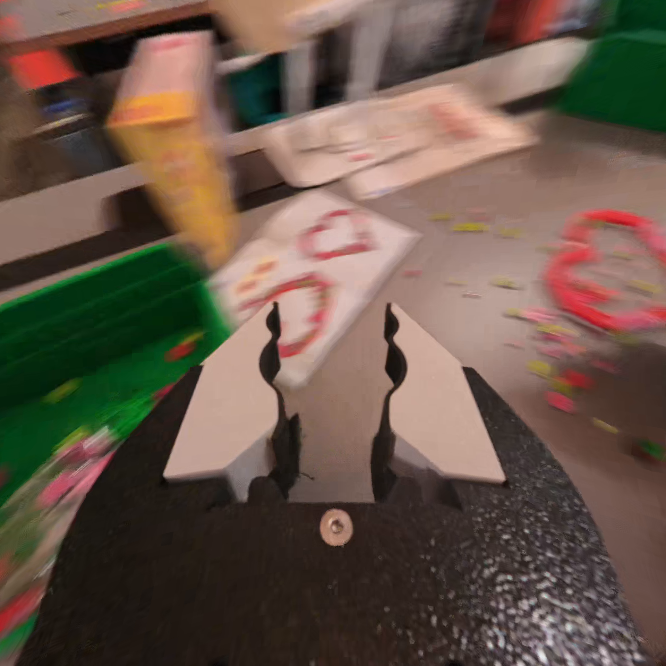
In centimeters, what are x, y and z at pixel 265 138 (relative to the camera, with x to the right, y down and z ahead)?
(-11.4, -32.7, 47.0)

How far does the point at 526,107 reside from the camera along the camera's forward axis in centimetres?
49.5

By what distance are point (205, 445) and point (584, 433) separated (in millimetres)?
336

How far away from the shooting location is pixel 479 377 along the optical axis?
0.291 ft

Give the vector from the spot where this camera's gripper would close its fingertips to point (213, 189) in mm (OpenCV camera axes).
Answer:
(-137, -149, 167)

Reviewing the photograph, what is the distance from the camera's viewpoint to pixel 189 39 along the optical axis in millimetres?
326

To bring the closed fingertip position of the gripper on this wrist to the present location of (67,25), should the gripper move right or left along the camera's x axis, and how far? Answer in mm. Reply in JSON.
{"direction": "left", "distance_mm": 935}

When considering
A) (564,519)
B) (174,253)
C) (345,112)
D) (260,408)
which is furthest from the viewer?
(345,112)

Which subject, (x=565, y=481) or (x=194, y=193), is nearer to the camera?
(x=565, y=481)

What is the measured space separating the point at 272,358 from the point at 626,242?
48.9cm

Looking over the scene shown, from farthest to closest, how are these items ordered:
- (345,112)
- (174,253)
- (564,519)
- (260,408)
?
(345,112)
(174,253)
(260,408)
(564,519)

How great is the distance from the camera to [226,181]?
377 mm

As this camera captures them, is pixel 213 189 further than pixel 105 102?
No

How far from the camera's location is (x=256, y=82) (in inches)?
70.24

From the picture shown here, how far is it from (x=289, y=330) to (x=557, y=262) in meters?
0.333

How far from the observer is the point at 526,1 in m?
2.012

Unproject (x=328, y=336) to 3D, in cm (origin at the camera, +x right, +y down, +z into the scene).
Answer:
(-0.5, 0.4, 30.7)

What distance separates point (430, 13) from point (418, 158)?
3.438 metres

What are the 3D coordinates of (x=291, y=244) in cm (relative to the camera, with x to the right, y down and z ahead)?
(-5.4, -11.5, 36.4)

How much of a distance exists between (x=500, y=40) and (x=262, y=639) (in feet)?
11.563

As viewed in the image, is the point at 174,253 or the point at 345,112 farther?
the point at 345,112

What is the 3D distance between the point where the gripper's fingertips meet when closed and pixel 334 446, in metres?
0.163

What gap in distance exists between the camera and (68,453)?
0.840ft

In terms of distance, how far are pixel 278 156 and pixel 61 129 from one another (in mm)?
1561

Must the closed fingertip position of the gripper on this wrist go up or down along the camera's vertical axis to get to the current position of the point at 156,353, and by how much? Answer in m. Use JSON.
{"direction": "down", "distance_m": 0.037}

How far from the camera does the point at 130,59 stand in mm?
1165

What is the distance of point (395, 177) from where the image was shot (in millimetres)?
424
